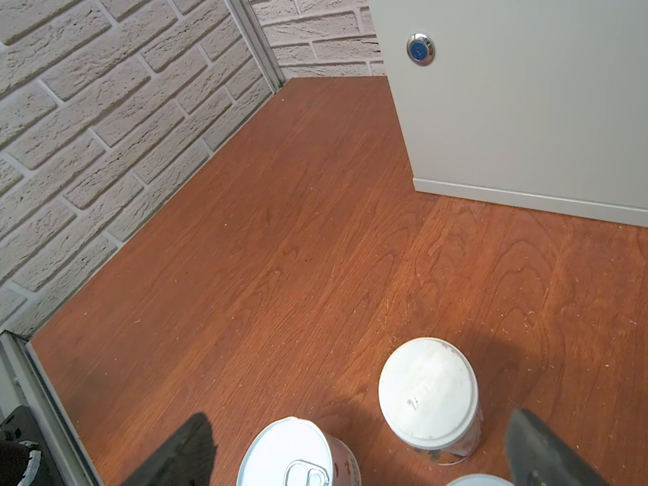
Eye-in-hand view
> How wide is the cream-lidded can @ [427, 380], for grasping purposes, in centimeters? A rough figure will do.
About 6 cm.
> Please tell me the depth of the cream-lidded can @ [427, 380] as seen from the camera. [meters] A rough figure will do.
About 0.23 m.
